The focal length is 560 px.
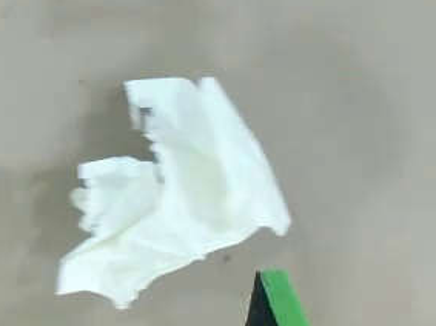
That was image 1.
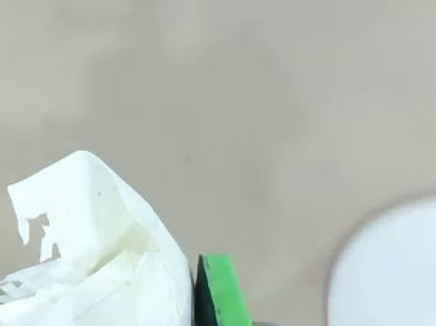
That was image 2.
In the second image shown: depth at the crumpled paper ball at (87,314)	12.3 cm
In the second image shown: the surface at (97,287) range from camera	12.5 cm
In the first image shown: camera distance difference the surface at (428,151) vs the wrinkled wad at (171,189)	4.0 cm
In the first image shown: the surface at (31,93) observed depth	18.9 cm
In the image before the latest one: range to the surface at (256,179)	17.6 cm
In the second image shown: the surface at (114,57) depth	28.1 cm
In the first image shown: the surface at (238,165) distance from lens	17.3 cm
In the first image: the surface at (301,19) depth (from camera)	19.4 cm
